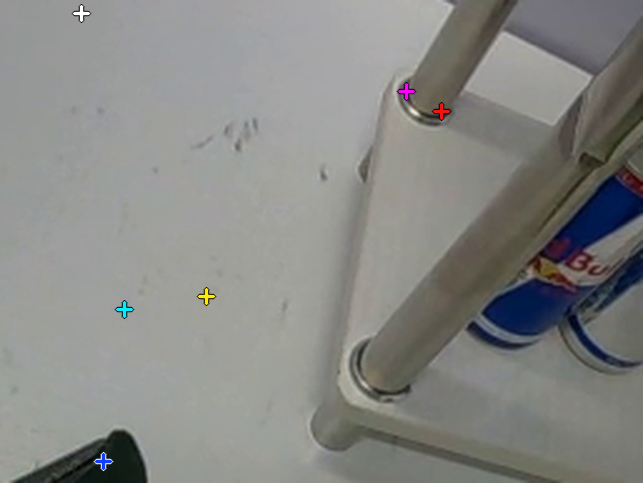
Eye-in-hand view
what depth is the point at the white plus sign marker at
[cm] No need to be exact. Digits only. 55
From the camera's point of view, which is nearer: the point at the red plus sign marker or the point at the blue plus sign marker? point at the blue plus sign marker
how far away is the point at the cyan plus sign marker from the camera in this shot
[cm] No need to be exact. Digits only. 47
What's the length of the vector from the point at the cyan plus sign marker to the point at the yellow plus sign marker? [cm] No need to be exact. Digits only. 4
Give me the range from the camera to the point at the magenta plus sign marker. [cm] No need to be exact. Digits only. 52
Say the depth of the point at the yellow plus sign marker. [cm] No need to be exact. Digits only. 48
